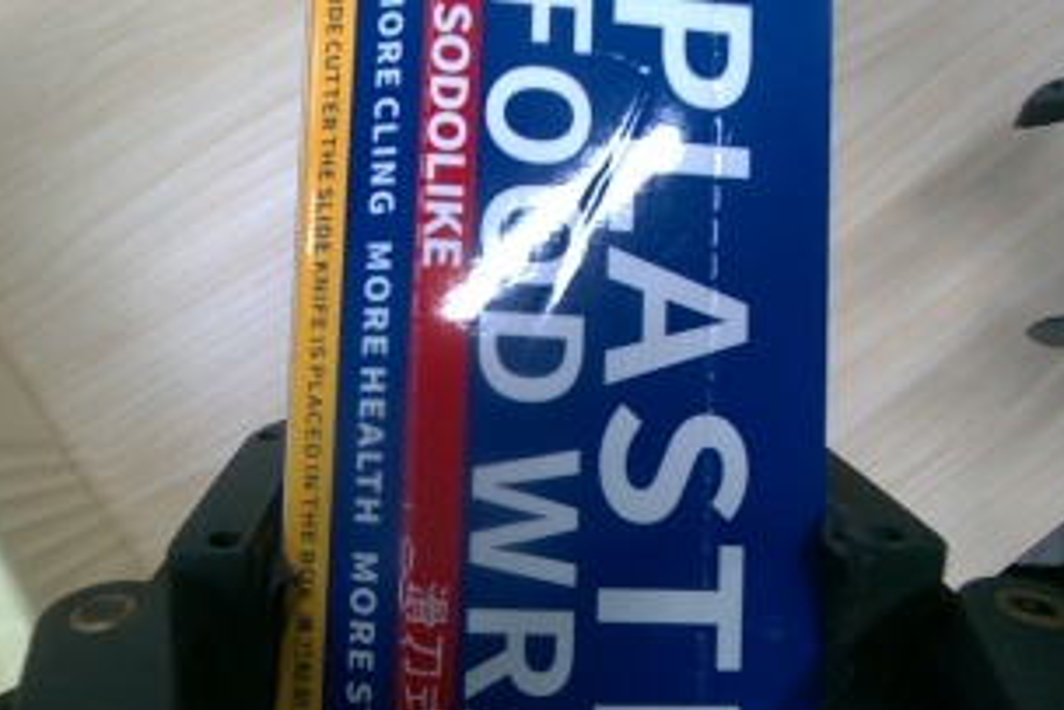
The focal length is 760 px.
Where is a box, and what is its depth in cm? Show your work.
Location: (554, 515)
Opposite edges: (293, 414), (822, 421)
Apparent size = sqrt((822 - 293)**2 + (421 - 414)**2) = 529 px
Real size ~ 5.3 cm
Depth = focal length * real size / apparent size = 760 * 5.3 / 529 = 7.6 cm
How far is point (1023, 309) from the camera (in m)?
0.376
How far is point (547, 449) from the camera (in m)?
0.076
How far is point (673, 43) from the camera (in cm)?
7.9
